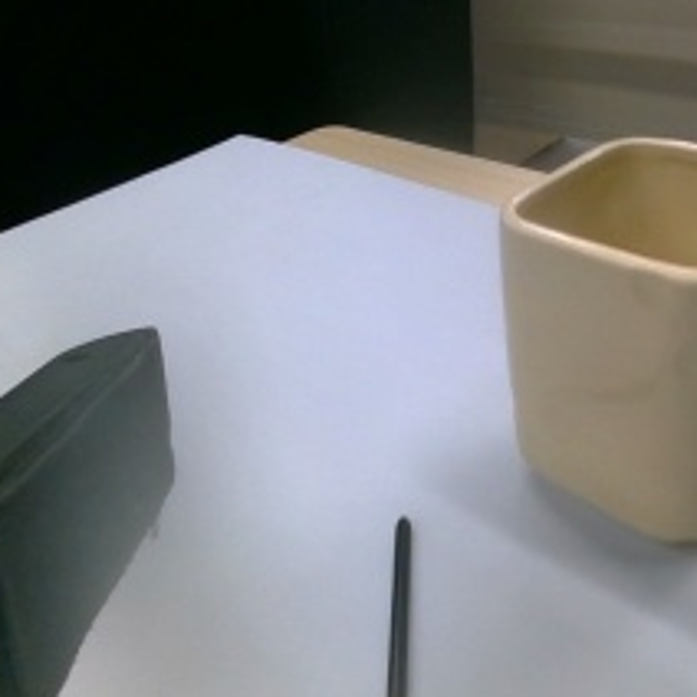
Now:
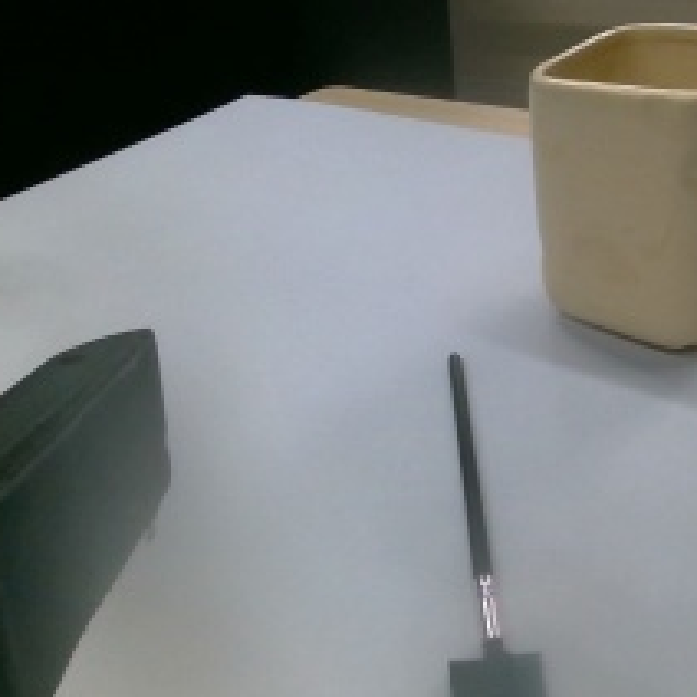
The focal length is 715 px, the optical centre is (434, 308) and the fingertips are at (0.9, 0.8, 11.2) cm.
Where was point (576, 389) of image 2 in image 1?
[542, 584]
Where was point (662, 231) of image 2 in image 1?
[651, 420]
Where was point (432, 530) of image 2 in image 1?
out of view
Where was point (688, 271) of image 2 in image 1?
[682, 466]
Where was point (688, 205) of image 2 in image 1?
[684, 394]
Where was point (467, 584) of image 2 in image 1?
out of view
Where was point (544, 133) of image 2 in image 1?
[514, 286]
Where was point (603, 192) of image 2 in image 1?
[582, 363]
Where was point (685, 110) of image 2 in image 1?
[682, 292]
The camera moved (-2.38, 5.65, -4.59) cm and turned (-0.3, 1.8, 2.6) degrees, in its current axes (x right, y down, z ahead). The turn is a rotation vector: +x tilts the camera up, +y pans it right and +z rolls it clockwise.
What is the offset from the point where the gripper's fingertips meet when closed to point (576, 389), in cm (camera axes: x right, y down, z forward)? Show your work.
Same point in image 1: (542, 584)
Lens distortion: small
Corrected for the turn = (542, 584) rotated by (0.3, -1.8, -2.6) degrees = (531, 574)
Shift in y = 574 - 389 = 185 px
Pixels from centre = 574 - 308 = 266 px
Depth = (focal length · move down - pixels from centre · move ahead) / shift = (715 · 5.65 - 266 · (-4.59)) / 185 = (4039.75 - (-1220.94)) / 185 = 5260.69 / 185 = 28.4 cm
Right of the camera = (x - centre x) · depth / focal length = (576 - 434) · 28.4 / 715 = 5.6 cm
Down from the camera = (y - centre y) · depth / focal length = (389 - 308) · 28.4 / 715 = 3.2 cm
From the fingertips = (right, down, depth) - fingertips = (5.6, 3.2, 28.4) - (0.9, 0.8, 11.2) = (4.7, 2.4, 17.2) cm
If I closed now, would that point be between the fingertips? no
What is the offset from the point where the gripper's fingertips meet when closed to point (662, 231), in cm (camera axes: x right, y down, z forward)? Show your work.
Same point in image 1: (651, 420)
Lens distortion: small
Corrected for the turn = (651, 420) rotated by (0.3, -1.8, -2.6) degrees = (631, 406)
Shift in y = 406 - 231 = 175 px
Pixels from centre = 406 - 308 = 98 px
Depth = (focal length · move down - pixels from centre · move ahead) / shift = (715 · 5.65 - 98 · (-4.59)) / 175 = (4039.75 - (-449.82)) / 175 = 4489.57 / 175 = 25.7 cm
Right of the camera = (x - centre x) · depth / focal length = (662 - 434) · 25.7 / 715 = 8.2 cm
Down from the camera = (y - centre y) · depth / focal length = (231 - 308) · 25.7 / 715 = -2.8 cm
From the fingertips = (right, down, depth) - fingertips = (8.2, -2.8, 25.7) - (0.9, 0.8, 11.2) = (7.3, -3.6, 14.5) cm
If I closed now, would that point be between the fingertips? no
